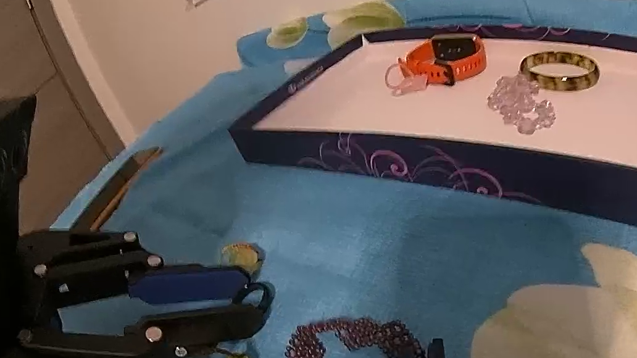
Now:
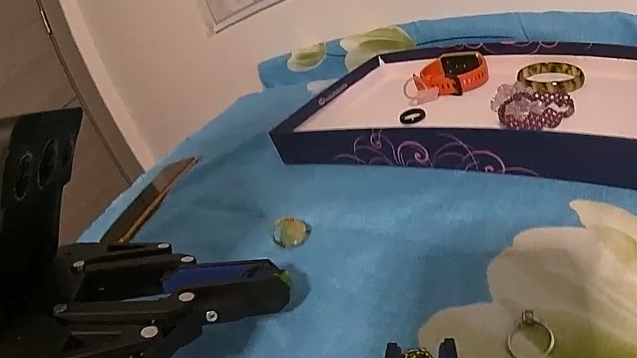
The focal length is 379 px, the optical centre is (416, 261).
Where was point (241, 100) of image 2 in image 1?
[217, 79]
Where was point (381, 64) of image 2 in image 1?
[365, 44]
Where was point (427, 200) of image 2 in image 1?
[403, 231]
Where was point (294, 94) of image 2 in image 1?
[269, 76]
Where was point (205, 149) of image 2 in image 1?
[172, 136]
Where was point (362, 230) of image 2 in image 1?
[322, 266]
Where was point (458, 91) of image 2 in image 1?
[450, 80]
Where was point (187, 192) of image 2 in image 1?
[147, 190]
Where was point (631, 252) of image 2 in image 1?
out of view
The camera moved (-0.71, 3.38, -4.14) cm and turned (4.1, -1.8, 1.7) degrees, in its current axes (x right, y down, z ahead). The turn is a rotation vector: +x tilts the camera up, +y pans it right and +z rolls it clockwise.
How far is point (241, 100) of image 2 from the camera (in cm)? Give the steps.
Same point in image 1: (217, 79)
Lens distortion: too large to triangulate
Depth by eye: about 55.0 cm
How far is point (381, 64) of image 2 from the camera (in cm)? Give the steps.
Same point in image 1: (365, 44)
Lens distortion: too large to triangulate
Depth by eye: about 39.6 cm
